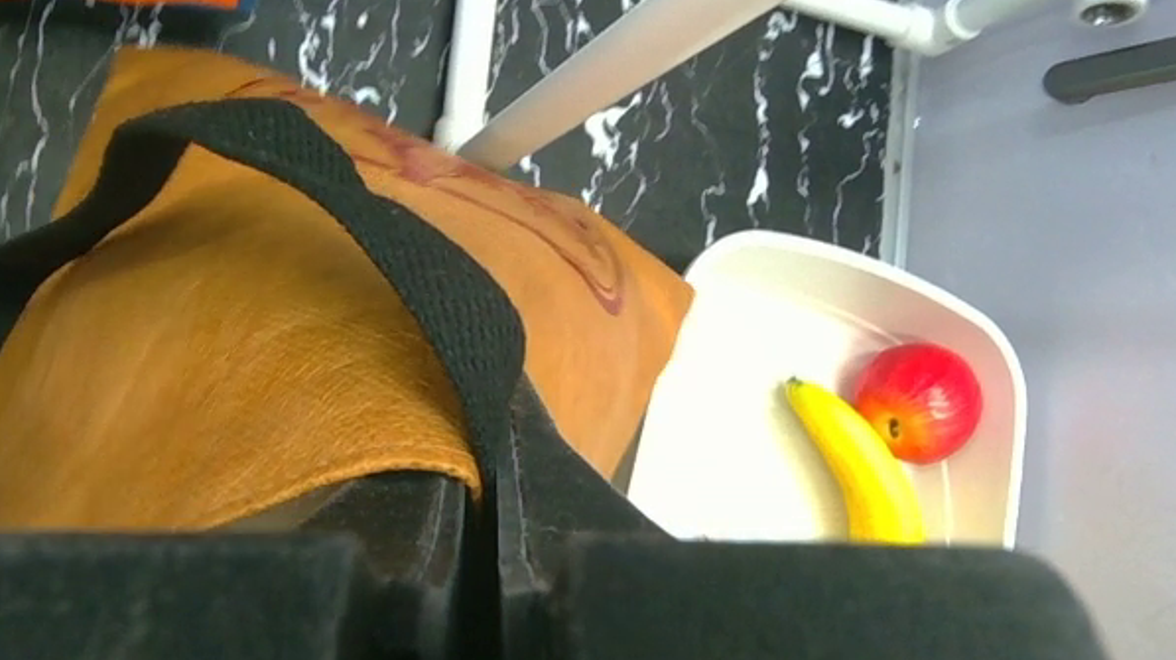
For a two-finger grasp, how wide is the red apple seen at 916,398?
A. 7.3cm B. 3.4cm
A
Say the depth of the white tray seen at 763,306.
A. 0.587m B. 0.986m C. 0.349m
A
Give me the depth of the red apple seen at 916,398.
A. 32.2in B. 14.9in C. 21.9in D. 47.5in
C
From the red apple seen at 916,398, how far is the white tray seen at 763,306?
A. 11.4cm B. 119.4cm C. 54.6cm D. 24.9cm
A
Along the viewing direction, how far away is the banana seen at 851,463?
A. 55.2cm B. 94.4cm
A
